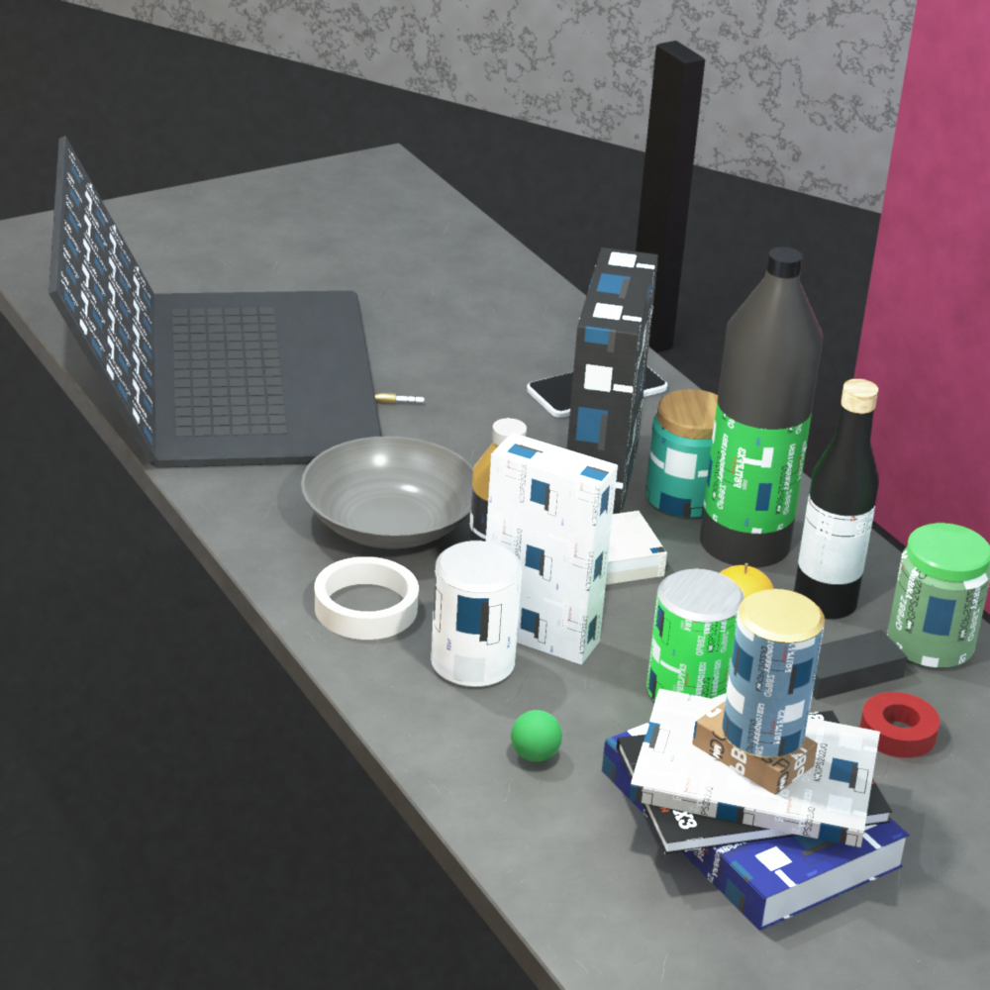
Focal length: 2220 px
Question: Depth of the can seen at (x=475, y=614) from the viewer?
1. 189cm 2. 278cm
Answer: 1

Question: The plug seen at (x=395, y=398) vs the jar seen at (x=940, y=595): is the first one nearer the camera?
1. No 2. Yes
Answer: 1

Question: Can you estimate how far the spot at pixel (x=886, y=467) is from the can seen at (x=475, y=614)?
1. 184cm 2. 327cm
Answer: 1

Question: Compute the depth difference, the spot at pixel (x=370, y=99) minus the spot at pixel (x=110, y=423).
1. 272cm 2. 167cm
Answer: 1

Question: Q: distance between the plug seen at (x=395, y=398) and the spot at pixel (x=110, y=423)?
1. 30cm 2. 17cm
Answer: 1

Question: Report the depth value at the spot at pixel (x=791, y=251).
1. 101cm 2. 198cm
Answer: 2

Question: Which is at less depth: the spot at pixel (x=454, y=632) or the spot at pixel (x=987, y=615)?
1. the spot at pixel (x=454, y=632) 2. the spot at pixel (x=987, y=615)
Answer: 1

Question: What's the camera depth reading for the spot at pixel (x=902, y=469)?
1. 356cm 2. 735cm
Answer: 1

